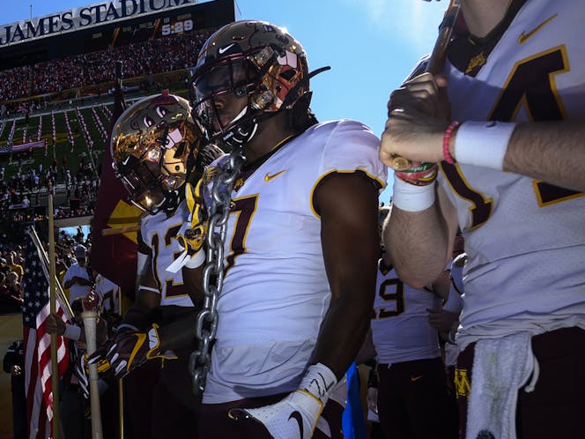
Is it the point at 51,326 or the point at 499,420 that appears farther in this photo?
the point at 51,326

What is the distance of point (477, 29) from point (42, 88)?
187ft

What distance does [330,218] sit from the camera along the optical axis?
2.47m

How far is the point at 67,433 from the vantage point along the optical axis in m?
8.23

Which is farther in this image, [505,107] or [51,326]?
[51,326]

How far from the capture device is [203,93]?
294 cm

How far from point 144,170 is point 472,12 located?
258 centimetres

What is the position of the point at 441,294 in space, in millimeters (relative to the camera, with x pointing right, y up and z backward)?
(1171, -609, -6029)

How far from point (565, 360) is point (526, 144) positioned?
0.48 m

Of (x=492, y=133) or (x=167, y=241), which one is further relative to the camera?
(x=167, y=241)

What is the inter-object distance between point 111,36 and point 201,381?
176 feet

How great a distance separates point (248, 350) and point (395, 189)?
2.64ft

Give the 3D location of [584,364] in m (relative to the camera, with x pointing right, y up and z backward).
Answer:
(0.61, -0.31, -1.66)

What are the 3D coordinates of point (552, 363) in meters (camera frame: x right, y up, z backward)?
(0.57, -0.32, -1.70)

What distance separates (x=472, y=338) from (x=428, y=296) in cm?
417

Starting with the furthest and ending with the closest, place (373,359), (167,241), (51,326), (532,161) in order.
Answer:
(373,359)
(51,326)
(167,241)
(532,161)

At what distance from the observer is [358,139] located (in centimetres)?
257

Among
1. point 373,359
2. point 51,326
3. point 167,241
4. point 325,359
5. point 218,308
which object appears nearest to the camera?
point 325,359

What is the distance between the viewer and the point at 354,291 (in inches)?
93.4

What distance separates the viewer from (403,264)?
7.61ft

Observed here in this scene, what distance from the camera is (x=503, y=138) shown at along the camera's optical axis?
66.9 inches

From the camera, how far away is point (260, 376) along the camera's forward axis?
8.31 ft

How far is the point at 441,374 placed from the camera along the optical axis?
5.86 metres
